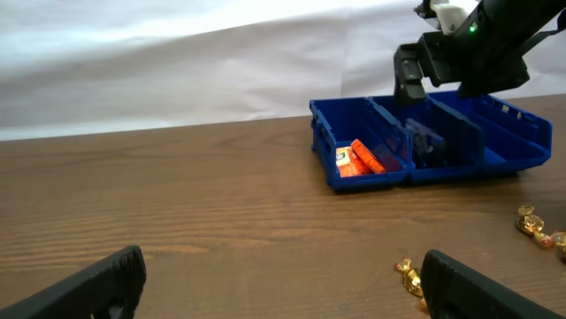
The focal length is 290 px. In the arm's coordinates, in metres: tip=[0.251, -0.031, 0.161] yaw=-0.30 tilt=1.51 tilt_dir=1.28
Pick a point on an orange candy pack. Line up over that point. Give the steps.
Orange candy pack: pixel (370, 160)
Spot straight below the gripper: below the picture
Offset right in the picture ≈ 0.108 m
Offset up in the picture ≈ 0.290 m
Picture right, in the arm's axes = (cos(yaw), sin(yaw)) = (cos(-0.30), sin(-0.30)) = (0.955, -0.296)
Picture up, in the arm's axes = (-sin(yaw), cos(yaw)) = (0.296, 0.955)
Move = offset right × picture right + offset up × picture up = 0.108 × (0.955, -0.296) + 0.290 × (0.296, 0.955) = (0.189, 0.245) m
New position = tip + move = (0.251, -0.031) + (0.189, 0.245) = (0.440, 0.214) m
Length of the move = √(0.189² + 0.245²) = 0.309 m
Lined up to begin with (within 0.02 m)? 0.309 ≥ 0.02, so no
